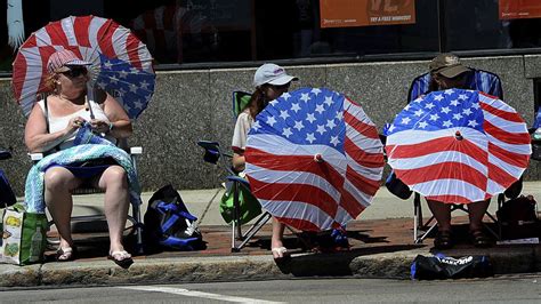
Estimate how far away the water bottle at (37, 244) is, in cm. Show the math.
Edge pixels: (40, 227), (35, 262)
Physical size ~ 22.6 cm
Apparent size = sqrt((40 - 35)**2 + (262 - 227)**2) = 35 px
Focal length ~ 2530 px
Distance = focal length * physical size / apparent size = 2530 * 22.6 / 35 = 1633.7 cm
